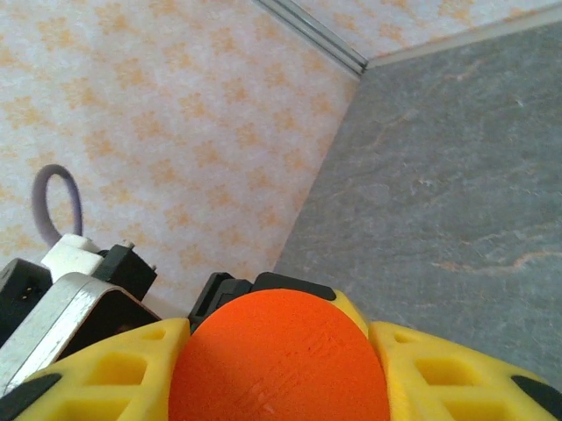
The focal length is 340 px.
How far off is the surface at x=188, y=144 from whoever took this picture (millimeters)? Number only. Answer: 689
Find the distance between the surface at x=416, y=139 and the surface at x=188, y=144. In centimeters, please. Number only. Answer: 42.9
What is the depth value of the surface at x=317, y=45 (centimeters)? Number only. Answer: 74.2
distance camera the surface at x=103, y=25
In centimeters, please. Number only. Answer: 59.1
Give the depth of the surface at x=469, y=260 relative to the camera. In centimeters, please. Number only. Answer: 37.8
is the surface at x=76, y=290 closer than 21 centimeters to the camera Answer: Yes
